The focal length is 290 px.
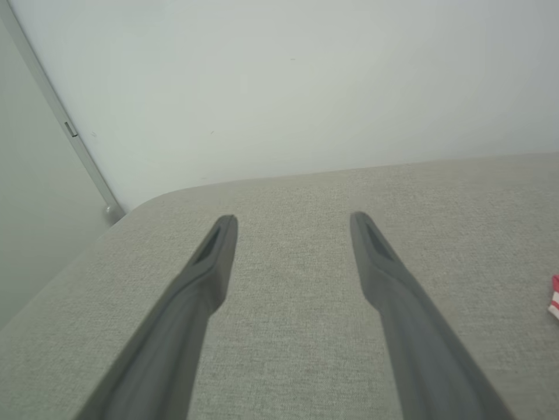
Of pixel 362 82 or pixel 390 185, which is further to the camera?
pixel 362 82

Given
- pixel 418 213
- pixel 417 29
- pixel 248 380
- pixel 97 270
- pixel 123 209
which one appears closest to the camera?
pixel 248 380

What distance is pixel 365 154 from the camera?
0.597 metres

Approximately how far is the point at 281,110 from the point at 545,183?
1.508ft

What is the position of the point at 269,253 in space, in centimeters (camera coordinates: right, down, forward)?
(-1.0, 4.4, 29.2)

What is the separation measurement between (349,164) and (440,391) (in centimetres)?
59.6

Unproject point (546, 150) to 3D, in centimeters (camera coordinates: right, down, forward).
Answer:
(54.2, -12.0, 50.8)

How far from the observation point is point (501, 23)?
422 millimetres

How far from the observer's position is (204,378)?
0.659ft

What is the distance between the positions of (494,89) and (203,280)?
0.626 meters

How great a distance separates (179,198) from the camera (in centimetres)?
48.2

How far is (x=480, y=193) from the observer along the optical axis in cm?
29.8

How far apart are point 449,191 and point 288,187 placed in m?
0.215

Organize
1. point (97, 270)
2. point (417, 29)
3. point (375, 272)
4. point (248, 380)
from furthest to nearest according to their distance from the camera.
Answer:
point (417, 29), point (97, 270), point (248, 380), point (375, 272)

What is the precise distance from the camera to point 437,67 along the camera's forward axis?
48.1 cm

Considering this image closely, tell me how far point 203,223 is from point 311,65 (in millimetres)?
365

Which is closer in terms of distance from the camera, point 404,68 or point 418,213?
point 418,213

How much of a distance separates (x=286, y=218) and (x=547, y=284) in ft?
0.816

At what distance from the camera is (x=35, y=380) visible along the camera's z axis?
23.6cm

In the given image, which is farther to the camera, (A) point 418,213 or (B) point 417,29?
(B) point 417,29

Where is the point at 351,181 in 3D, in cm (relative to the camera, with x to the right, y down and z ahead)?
(10.3, -4.1, 39.6)

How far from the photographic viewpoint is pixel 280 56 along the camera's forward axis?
534 mm

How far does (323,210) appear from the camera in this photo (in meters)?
0.337
